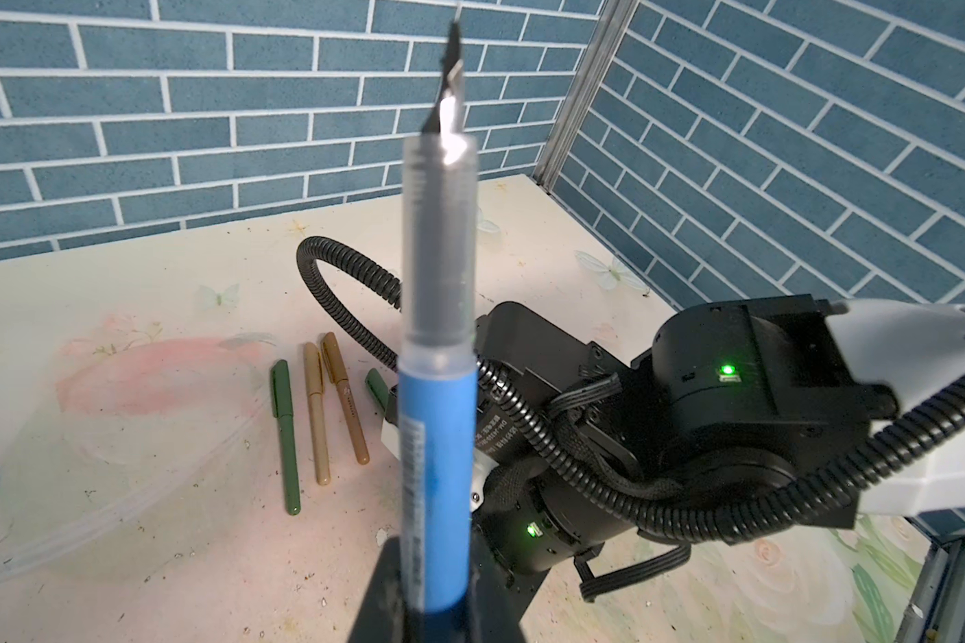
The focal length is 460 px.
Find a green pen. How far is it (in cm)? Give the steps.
Pixel: (281, 389)
Opposite edges: (278, 361), (292, 514)
Apparent size = sqrt((292 - 278)^2 + (514 - 361)^2) = 154 px
Real size ≈ 13.4 cm
Depth = focal length * real size / apparent size = 460 * 13.4 / 154 = 40.0 cm
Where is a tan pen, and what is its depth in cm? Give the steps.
Pixel: (336, 369)
Opposite edges: (325, 334), (365, 463)
Apparent size = sqrt((365 - 325)^2 + (463 - 334)^2) = 135 px
Real size ≈ 13.4 cm
Depth = focal length * real size / apparent size = 460 * 13.4 / 135 = 45.7 cm
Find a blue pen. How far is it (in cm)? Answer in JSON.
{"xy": [446, 280], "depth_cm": 6.3}
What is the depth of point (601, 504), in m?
0.173
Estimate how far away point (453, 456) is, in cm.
6.9
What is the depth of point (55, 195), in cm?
45.9
